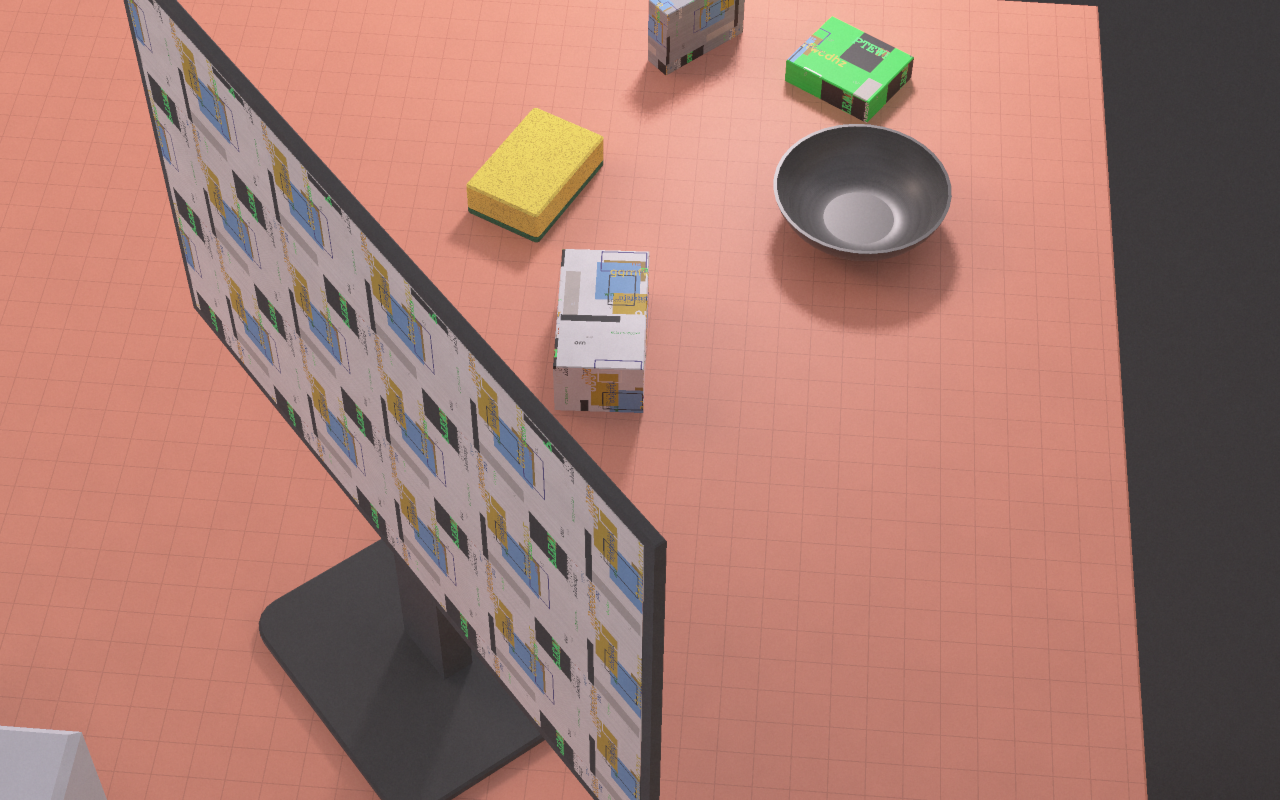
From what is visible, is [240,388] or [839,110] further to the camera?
[839,110]

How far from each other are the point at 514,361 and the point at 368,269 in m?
0.561

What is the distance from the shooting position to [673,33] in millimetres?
2071

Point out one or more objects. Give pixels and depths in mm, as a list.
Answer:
- box [849, 69]: 2074 mm

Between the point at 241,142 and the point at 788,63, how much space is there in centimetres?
77.7

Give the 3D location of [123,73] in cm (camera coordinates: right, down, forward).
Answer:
(-48.0, -30.3, 210.4)

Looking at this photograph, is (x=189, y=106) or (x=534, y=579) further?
(x=189, y=106)

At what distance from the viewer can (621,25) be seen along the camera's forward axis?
2149 mm

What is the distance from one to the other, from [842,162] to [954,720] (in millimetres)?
562

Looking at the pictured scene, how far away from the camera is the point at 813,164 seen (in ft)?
6.591

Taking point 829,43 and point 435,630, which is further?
point 829,43

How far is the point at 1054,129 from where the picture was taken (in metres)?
2.067

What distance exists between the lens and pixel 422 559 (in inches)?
60.81

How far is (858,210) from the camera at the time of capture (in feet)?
6.554

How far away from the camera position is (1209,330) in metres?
3.006

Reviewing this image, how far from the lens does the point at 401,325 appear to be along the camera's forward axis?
133.7cm

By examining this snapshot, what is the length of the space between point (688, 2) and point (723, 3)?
1.88 inches

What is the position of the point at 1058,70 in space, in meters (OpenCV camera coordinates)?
(0.391, -0.308, 2.115)
